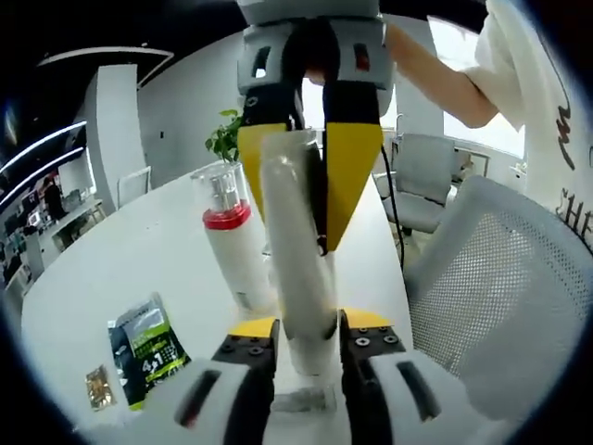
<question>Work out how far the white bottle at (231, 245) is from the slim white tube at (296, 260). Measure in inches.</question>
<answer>3.9 inches</answer>
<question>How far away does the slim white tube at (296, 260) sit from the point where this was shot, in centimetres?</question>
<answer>7.3 centimetres</answer>
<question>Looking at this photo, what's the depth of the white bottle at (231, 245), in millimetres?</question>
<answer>156 millimetres</answer>
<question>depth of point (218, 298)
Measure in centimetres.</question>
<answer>23.0 centimetres</answer>
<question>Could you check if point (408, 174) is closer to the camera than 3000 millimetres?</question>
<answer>yes</answer>
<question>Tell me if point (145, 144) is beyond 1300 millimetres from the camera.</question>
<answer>yes</answer>
